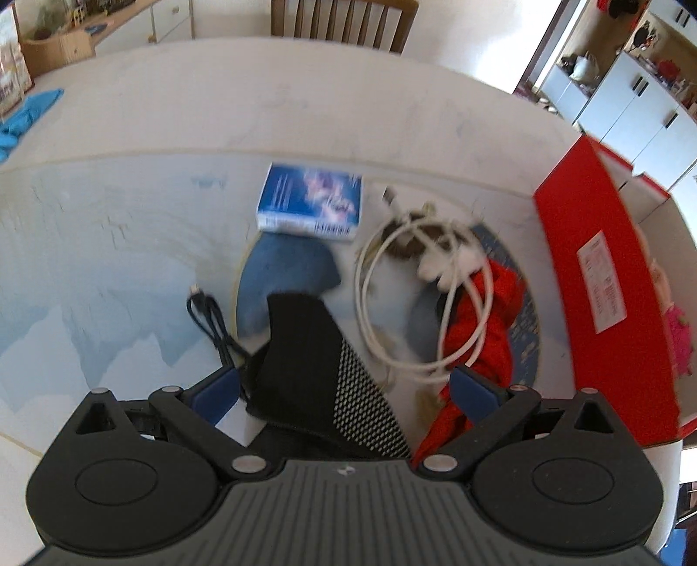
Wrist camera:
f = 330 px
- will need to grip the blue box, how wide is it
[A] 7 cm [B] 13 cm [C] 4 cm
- A
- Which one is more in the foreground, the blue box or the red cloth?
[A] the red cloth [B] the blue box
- A
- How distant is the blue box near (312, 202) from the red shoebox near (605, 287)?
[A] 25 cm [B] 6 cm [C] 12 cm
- A
